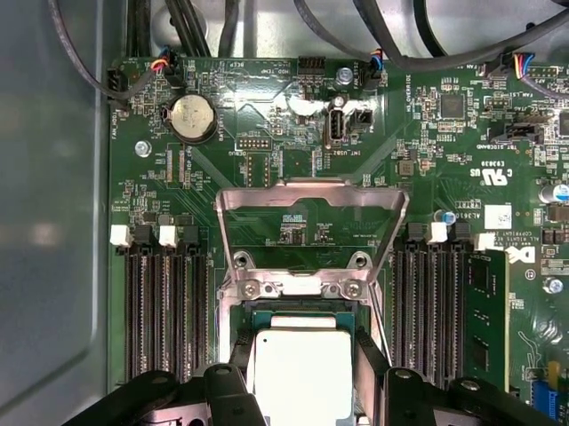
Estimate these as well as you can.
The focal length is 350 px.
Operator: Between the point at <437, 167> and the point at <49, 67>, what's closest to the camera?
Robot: point at <49, 67>
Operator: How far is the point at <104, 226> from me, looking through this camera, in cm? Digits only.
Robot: 16.2
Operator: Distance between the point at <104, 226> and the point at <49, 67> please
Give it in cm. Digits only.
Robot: 6.9
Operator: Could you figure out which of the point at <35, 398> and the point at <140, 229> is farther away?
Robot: point at <140, 229>
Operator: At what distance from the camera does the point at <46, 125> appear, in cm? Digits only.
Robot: 12.3
